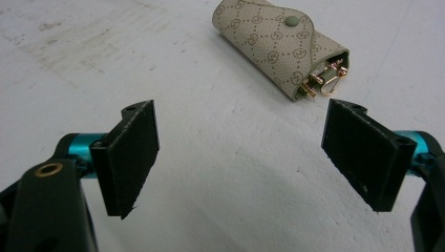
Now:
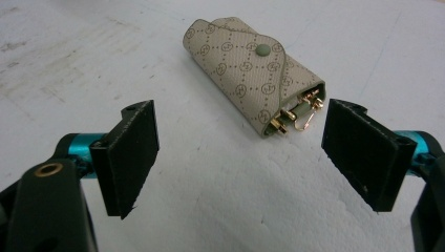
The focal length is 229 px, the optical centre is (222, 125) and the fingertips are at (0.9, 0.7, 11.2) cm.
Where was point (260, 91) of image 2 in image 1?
[292, 56]
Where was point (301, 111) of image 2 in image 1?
[328, 77]
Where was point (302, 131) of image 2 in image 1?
[329, 96]
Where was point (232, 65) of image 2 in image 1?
[263, 35]
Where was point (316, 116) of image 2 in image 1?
[340, 83]
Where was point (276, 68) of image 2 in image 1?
[305, 36]
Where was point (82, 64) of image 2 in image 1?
[116, 41]
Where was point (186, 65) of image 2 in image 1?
[214, 41]
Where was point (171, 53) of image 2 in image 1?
[199, 31]
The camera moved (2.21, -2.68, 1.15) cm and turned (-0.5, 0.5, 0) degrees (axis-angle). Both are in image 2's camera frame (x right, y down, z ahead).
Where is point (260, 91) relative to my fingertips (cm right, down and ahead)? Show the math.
Same point in image 1: (292, 56)
Lens distortion: small
Corrected for the turn = (292, 56) rotated by (0.5, -0.5, 0) degrees = (290, 54)
Shift in y = 54 - 91 = -37 px
Pixels from centre = 54 - 125 = -71 px
Depth = (focal length * move down - pixels from centre * move ahead) / shift = (229 * (-2.68) - (-71) * 1.15) / (-37) = (-613.72 - (-81.65)) / (-37) = -532.07 / (-37) = 14.4 cm
Right of the camera = (x - centre x) * depth / focal length = (260 - 222) * 14.4 / 229 = 2.4 cm
Down from the camera = (y - centre y) * depth / focal length = (91 - 125) * 14.4 / 229 = -2.1 cm
Offset = (right, down, depth) - fingertips = (2.4, -2.1, 14.4) - (0.9, 0.7, 11.2) = (1.5, -2.8, 3.2) cm
Would closing now pinch that exact spot? no
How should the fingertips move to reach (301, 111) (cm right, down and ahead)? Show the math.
Same point in image 1: (328, 77)
Lens distortion: small
Corrected for the turn = (328, 77) rotated by (0.5, -0.5, 0) degrees = (326, 75)
Shift in y = 75 - 111 = -36 px
Pixels from centre = 75 - 125 = -50 px
Depth = (focal length * move down - pixels from centre * move ahead) / shift = (229 * (-2.68) - (-50) * 1.15) / (-36) = (-613.72 - (-57.5)) / (-36) = -556.22 / (-36) = 15.5 cm
Right of the camera = (x - centre x) * depth / focal length = (301 - 222) * 15.5 / 229 = 5.3 cm
Down from the camera = (y - centre y) * depth / focal length = (111 - 125) * 15.5 / 229 = -0.9 cm
Offset = (right, down, depth) - fingertips = (5.3, -0.9, 15.5) - (0.9, 0.7, 11.2) = (4.4, -1.6, 4.3) cm
Would closing now pinch that exact spot? no
